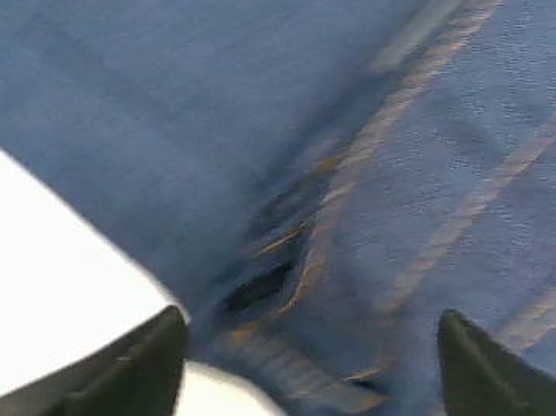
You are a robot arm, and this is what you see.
How far does the hand have to reach forward to get level with the trousers located at [491, 136], in mm? Roughly is fine. Spell it out.
Sixty-three millimetres
In this picture, the trousers located at [491, 136] are left of the gripper or right?
Right
